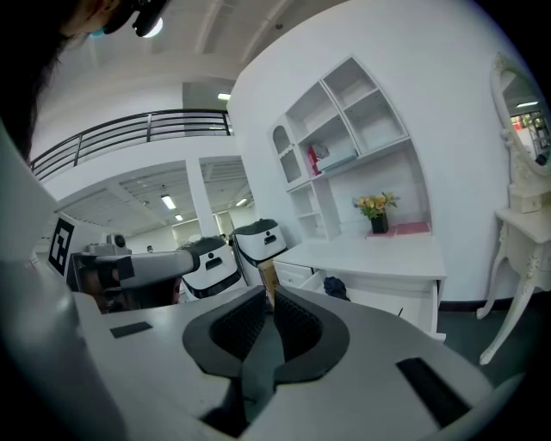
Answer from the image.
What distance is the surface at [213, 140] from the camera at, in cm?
196.3 centimetres
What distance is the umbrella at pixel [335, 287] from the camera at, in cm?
53.2 centimetres
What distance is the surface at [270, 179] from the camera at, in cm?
173.4 centimetres
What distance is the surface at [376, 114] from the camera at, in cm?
61.5 centimetres
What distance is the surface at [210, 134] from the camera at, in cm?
215.7 centimetres
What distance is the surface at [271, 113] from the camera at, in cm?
133.6 centimetres
